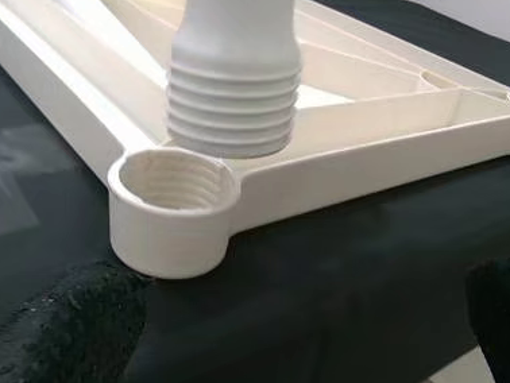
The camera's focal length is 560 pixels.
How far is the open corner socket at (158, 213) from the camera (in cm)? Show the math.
Real span ≈ 5.0 cm
Endpoints: (111, 213), (232, 213)
Apparent span = 232 − 111 = 121 px
Distance = focal length × real span ÷ apparent span = 560 × 5.0 ÷ 121 = 23.1 cm
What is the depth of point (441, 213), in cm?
33.3
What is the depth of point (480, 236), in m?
0.325
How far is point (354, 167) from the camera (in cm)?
30.9
